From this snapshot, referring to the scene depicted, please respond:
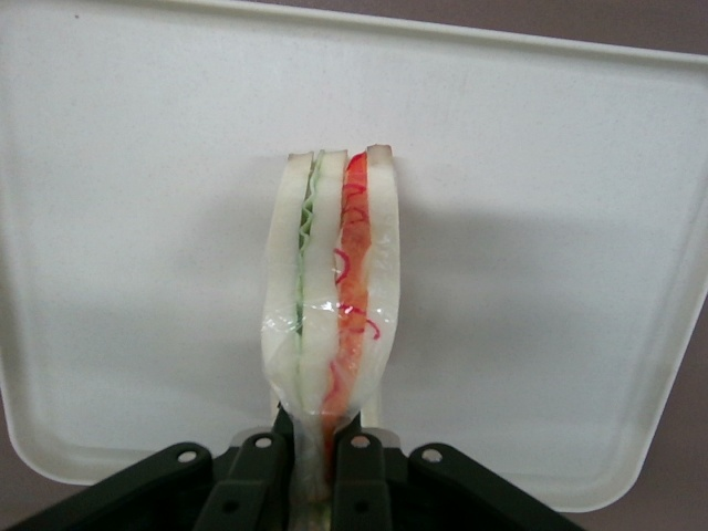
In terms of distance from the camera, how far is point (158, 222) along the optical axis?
22.1 cm

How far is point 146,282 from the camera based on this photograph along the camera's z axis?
9.10 inches

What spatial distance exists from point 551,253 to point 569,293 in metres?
0.027

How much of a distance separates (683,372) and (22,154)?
0.382m

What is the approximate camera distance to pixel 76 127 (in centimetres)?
20.7

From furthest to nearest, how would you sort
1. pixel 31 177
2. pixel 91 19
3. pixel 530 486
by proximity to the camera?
pixel 530 486 → pixel 31 177 → pixel 91 19

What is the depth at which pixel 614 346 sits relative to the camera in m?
0.249

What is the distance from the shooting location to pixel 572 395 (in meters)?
0.259

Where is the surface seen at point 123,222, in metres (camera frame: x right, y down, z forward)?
(-0.121, -0.025, 0.221)

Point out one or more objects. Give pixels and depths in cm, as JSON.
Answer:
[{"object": "sandwich", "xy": [331, 299], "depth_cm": 14.5}]

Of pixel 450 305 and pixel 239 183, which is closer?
pixel 239 183

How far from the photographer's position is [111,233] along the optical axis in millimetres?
223

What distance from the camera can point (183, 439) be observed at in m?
0.263

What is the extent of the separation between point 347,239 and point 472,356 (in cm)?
13.1

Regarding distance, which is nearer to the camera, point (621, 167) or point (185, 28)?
point (185, 28)

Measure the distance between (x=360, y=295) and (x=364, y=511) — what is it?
0.239 ft

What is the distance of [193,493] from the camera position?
0.342 feet

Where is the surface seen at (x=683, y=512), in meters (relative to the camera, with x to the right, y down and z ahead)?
(0.220, 0.163, 0.289)
